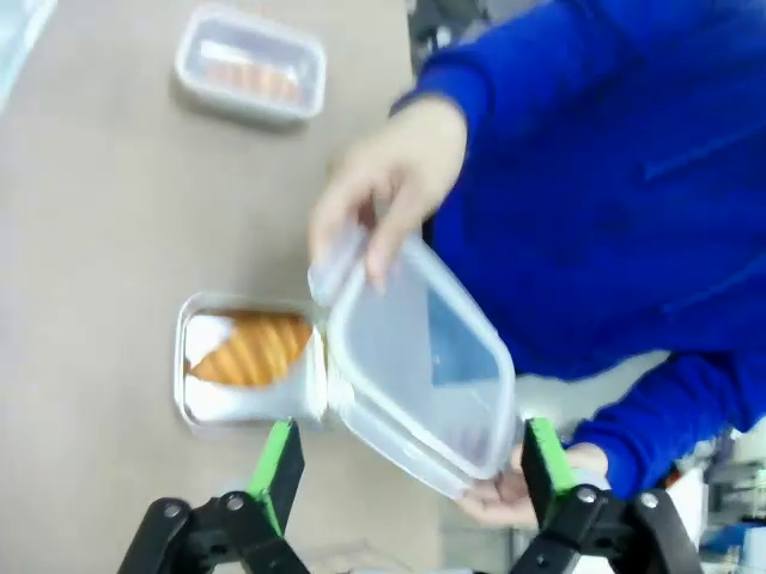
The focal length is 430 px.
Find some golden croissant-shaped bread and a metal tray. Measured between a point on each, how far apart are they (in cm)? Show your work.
Golden croissant-shaped bread: pixel (265, 343), depth ≈ 43.6 cm
Metal tray: pixel (208, 405), depth ≈ 42.7 cm
Offset in the image plane ≈ 9.2 cm
Depth offset = 43.6 − 42.7 = 0.9 cm
Straight-line distance = √(offset in the image plane² + depth offset²) = √(9.2² + 0.9²) = 9.2 cm
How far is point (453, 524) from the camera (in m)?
1.59
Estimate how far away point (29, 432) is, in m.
0.31
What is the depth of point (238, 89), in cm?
46.7
